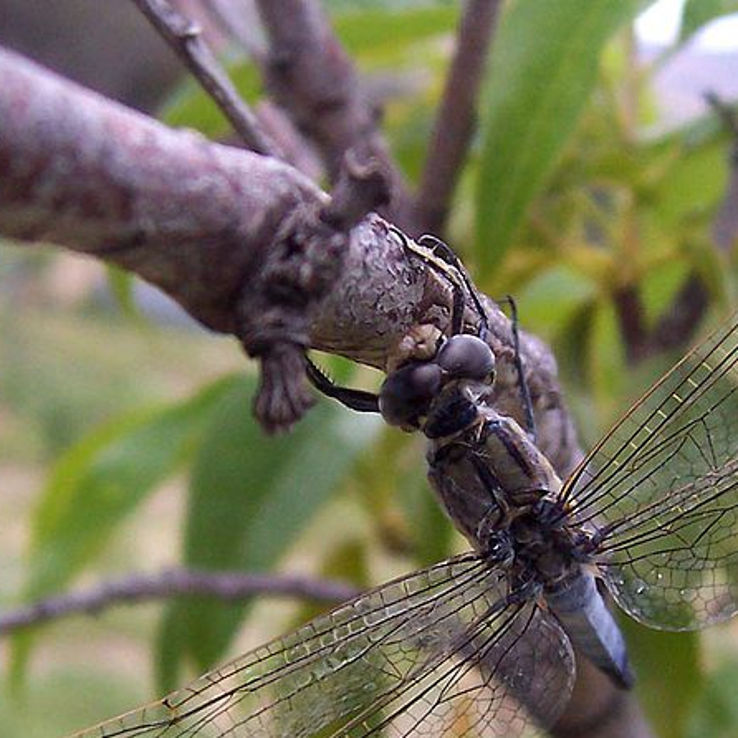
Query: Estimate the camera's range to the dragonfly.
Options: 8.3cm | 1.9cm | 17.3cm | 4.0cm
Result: 8.3cm
